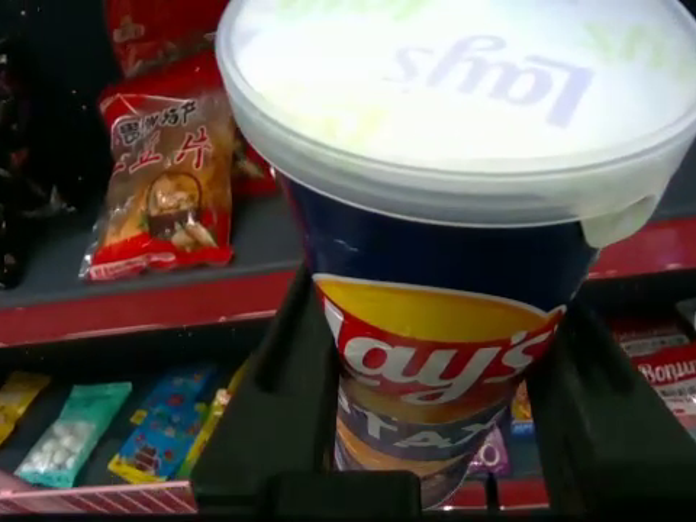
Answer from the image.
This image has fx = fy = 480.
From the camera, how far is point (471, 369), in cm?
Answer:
Depth: 7.7 cm.
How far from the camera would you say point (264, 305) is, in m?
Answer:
I'd estimate 0.452 m.
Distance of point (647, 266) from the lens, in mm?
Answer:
I'd say 355 mm.
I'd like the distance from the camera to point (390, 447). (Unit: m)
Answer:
The camera is 0.106 m from point (390, 447).
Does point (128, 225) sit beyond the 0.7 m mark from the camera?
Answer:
nope
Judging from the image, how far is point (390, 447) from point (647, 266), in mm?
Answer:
It's about 342 mm.
